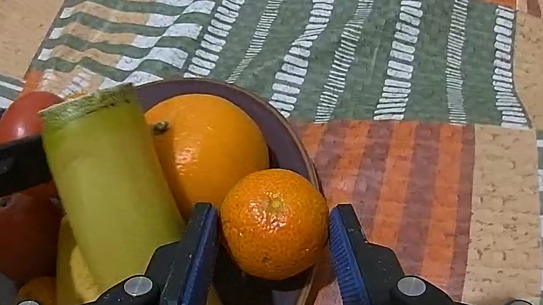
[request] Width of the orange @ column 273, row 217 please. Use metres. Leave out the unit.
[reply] 0.033
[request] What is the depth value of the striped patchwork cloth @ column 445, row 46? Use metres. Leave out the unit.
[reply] 0.225
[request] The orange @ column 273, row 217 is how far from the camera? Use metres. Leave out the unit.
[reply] 0.109
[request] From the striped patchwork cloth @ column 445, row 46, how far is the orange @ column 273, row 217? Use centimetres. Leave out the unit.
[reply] 18.1
